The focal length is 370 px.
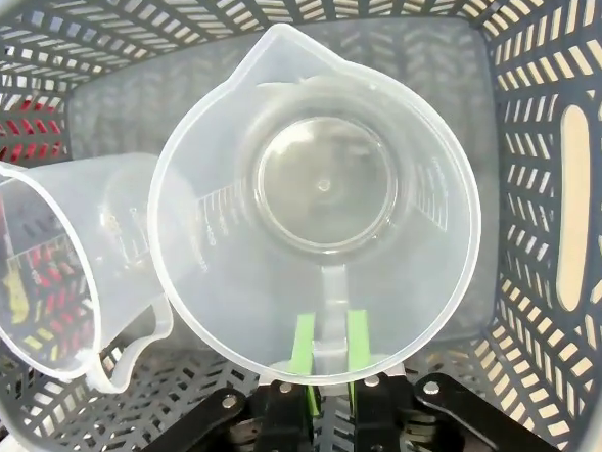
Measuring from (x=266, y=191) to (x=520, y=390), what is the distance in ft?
0.58

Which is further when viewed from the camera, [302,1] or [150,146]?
[150,146]

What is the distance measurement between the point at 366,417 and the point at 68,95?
0.27 m

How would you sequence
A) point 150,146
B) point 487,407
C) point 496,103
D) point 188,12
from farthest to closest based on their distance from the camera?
point 150,146 → point 496,103 → point 188,12 → point 487,407

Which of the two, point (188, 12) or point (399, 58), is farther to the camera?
point (399, 58)

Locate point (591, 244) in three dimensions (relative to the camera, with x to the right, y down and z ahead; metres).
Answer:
(0.109, 0.006, 0.109)

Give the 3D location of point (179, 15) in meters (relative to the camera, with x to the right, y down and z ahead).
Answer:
(-0.058, -0.101, 0.152)

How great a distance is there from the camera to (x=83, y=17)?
0.12m

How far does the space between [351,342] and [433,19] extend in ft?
0.58

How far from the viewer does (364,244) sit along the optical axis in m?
0.20

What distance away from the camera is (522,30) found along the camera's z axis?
0.13m

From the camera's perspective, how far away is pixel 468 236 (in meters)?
0.10

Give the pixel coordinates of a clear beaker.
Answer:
(318, 189)

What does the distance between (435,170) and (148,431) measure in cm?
19.1

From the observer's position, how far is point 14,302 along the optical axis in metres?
0.15

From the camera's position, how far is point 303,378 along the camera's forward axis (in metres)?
0.10

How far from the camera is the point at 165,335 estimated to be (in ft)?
0.69

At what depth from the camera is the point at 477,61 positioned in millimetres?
181
